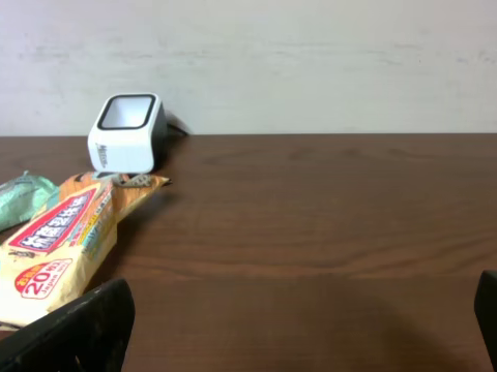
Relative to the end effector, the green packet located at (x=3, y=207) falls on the left.
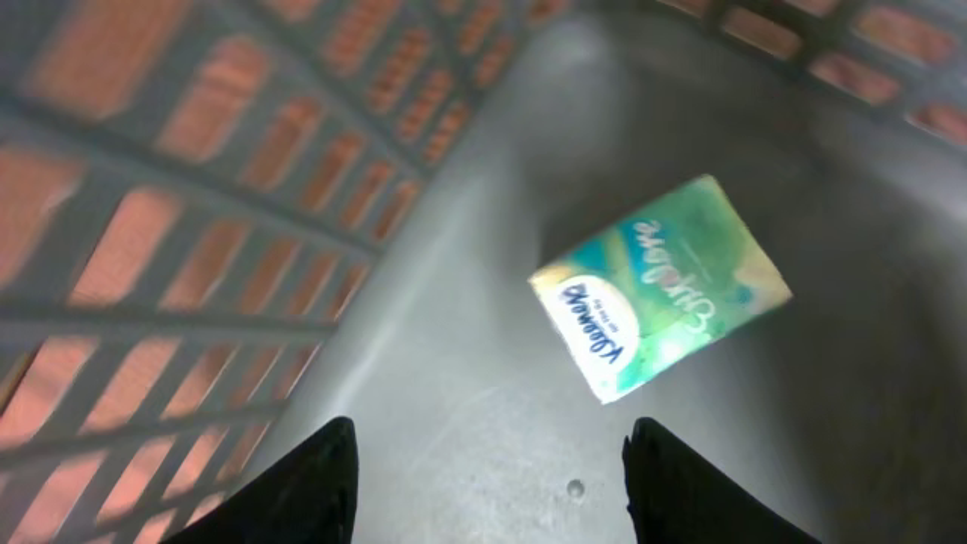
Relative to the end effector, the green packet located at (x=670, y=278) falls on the right.
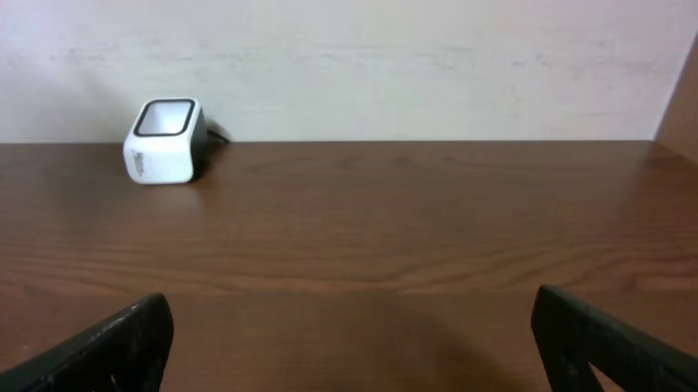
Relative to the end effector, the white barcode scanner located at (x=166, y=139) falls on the left.
